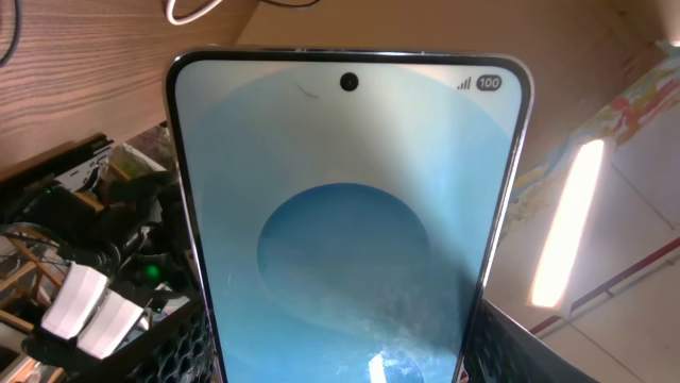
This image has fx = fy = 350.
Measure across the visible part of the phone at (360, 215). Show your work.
Actual span ≈ 7.0 cm
Edge pixels: (187, 215), (502, 215)
Span in pixels = 502 − 187 = 315 px
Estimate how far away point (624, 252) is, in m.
2.067
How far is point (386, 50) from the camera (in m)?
0.064
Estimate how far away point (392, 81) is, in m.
0.066
